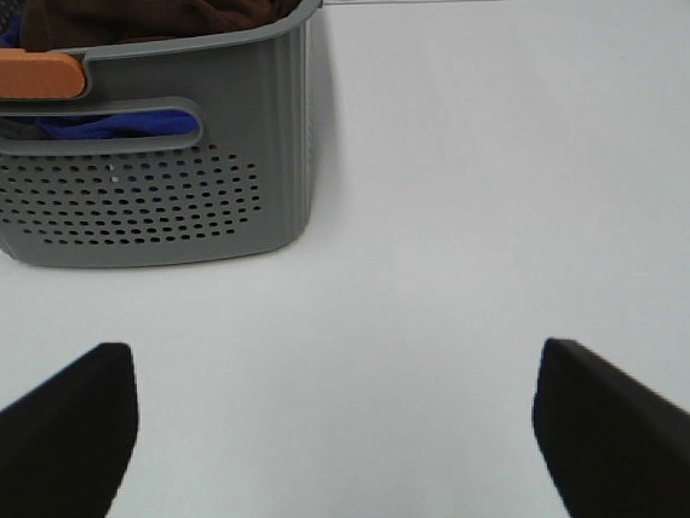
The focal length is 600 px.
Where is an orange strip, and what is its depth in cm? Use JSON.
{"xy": [12, 75], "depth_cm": 29.5}
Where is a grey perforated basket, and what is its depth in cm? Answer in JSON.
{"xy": [144, 191], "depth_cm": 37.5}
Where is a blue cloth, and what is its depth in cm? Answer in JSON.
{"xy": [119, 124], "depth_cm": 35.0}
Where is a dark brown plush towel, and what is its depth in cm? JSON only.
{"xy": [149, 1], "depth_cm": 43.7}
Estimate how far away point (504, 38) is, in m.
0.642
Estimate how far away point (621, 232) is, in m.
0.462
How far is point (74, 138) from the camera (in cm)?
35.8
